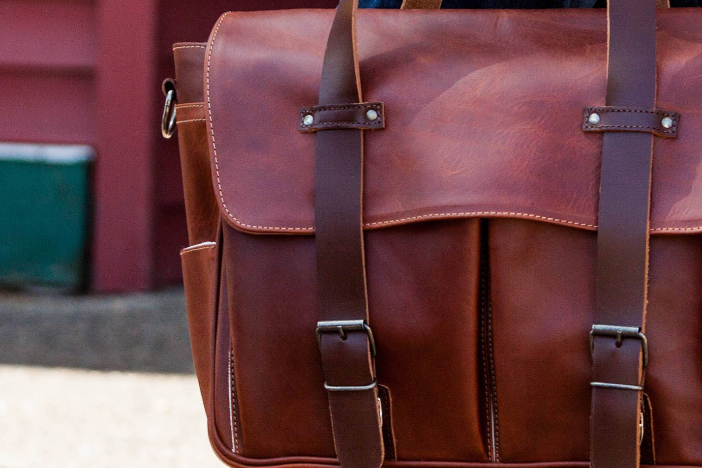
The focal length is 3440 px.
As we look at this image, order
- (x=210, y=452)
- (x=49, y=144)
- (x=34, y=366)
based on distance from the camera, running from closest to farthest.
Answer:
1. (x=210, y=452)
2. (x=34, y=366)
3. (x=49, y=144)

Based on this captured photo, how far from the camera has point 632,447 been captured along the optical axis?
244 cm

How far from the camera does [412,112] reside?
2.57 meters

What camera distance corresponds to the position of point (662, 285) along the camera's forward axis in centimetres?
246

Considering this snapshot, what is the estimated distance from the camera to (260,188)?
2582mm

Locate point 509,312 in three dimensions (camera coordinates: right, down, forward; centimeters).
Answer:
(11, 6, 248)

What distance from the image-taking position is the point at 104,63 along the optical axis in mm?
8488

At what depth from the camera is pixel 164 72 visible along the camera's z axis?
8610 mm

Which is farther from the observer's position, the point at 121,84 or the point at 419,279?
the point at 121,84

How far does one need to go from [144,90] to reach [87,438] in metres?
2.32

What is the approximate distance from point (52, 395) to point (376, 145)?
4.33 meters

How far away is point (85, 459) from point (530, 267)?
11.7 ft

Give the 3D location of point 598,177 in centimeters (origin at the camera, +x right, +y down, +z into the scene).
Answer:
(18, -4, 249)

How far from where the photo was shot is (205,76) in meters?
2.68

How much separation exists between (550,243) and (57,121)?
6225mm

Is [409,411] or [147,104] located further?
[147,104]

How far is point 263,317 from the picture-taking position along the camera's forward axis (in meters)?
2.56

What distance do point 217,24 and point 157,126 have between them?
5.51m

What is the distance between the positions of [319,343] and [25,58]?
618 cm

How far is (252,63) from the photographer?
2.66 meters

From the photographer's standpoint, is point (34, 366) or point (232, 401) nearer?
point (232, 401)

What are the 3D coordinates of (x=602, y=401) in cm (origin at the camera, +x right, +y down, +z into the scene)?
(18, 12, 243)

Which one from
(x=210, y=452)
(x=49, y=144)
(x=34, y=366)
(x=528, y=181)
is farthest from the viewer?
(x=49, y=144)
